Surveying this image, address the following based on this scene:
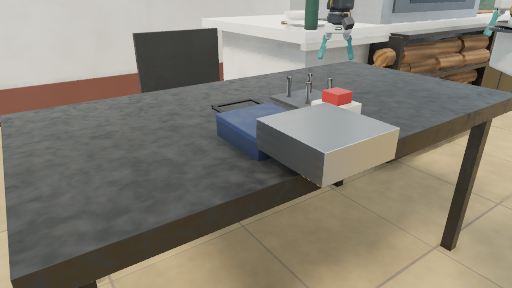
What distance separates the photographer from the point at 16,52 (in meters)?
3.005

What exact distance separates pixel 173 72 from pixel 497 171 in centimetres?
219.3

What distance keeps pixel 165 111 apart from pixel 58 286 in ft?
2.317

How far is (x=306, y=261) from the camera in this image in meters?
1.557

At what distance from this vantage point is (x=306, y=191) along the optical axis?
2.597 feet

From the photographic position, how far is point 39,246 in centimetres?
54.7

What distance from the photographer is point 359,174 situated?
7.515 feet

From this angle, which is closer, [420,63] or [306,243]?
[306,243]

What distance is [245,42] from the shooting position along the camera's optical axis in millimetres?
2362

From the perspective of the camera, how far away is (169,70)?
2.008 m

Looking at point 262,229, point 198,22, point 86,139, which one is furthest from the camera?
point 198,22

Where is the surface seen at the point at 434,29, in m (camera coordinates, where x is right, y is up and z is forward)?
(1.148, 0.736, 2.245)

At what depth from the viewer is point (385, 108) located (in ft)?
3.881

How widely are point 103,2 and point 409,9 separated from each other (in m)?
2.658

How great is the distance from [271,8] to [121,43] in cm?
187.4

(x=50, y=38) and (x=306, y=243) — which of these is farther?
(x=50, y=38)

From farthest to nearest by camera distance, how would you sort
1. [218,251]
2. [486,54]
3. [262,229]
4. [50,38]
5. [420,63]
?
1. [50,38]
2. [486,54]
3. [420,63]
4. [262,229]
5. [218,251]

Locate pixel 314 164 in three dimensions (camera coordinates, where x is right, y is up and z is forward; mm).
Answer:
(105, -37, 625)

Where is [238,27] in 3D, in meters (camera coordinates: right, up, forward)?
(-0.109, 0.726, 2.175)

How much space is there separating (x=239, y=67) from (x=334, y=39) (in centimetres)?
85.3

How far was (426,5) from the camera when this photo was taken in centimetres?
222.5

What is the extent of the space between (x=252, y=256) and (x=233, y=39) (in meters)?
1.545
